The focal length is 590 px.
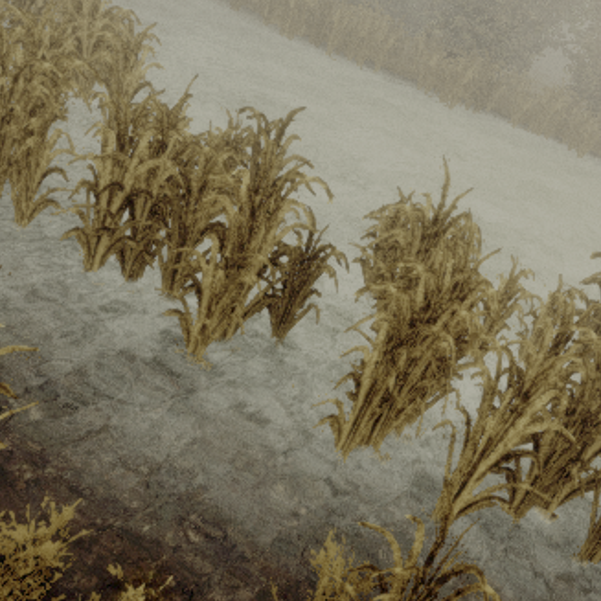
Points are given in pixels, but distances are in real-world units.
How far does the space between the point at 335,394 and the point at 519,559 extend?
1960 mm

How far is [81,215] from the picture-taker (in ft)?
17.1

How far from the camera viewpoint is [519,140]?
718 inches

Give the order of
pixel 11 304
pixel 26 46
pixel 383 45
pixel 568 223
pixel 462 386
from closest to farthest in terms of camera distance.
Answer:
1. pixel 11 304
2. pixel 462 386
3. pixel 26 46
4. pixel 568 223
5. pixel 383 45

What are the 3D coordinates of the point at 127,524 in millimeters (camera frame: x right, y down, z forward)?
(-941, 1259, 3785)

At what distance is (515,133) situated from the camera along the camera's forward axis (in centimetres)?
1902

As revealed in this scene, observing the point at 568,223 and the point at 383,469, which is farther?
the point at 568,223

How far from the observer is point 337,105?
13.9 metres

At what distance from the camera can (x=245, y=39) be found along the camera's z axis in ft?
54.1

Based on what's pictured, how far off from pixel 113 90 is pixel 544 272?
7.01 metres

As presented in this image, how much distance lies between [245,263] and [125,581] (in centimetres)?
213

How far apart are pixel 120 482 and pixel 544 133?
795 inches

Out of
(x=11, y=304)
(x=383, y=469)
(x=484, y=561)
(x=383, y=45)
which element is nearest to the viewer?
(x=484, y=561)

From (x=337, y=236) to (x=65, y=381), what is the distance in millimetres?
4307

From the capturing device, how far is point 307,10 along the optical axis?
19213 millimetres

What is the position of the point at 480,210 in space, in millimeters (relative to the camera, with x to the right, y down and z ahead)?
(3567, -1785, 11059)

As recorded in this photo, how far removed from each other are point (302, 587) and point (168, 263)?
2942 mm

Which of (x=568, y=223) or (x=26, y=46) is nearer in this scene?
(x=26, y=46)

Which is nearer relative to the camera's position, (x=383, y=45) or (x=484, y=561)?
(x=484, y=561)

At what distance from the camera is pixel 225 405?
15.9 feet

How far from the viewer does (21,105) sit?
18.5 feet

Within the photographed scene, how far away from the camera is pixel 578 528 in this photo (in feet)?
15.5

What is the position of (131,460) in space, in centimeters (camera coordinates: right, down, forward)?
(-103, 100, 418)
